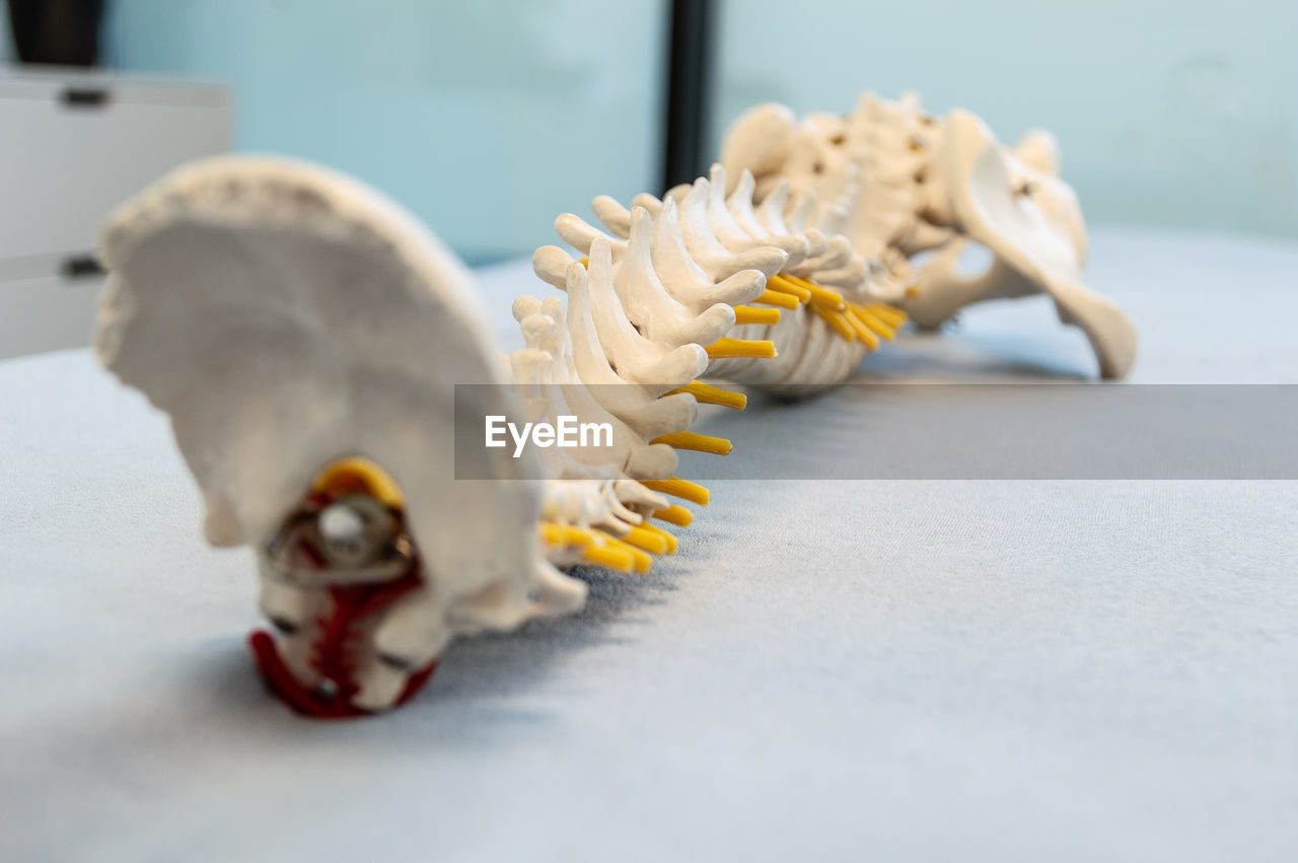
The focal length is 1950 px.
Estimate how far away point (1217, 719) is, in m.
0.561
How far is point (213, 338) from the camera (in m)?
0.519
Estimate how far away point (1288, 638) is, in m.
0.624
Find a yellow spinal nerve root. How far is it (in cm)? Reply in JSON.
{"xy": [714, 396], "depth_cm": 72.1}
